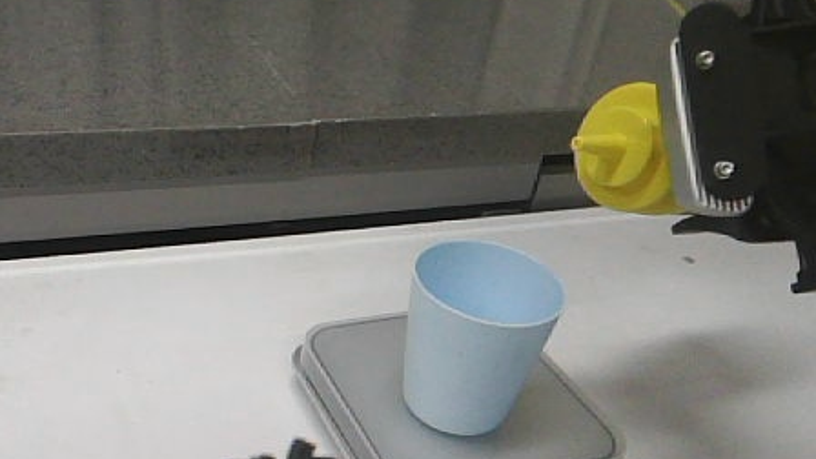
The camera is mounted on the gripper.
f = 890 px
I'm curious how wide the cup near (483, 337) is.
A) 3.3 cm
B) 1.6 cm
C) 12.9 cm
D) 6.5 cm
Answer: D) 6.5 cm
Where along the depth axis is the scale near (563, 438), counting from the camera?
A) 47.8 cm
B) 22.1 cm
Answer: A) 47.8 cm
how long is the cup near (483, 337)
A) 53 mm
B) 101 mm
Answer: B) 101 mm
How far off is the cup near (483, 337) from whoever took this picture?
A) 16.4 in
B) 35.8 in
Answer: A) 16.4 in
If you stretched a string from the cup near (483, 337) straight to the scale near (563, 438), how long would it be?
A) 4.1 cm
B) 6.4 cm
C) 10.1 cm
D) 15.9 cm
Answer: C) 10.1 cm
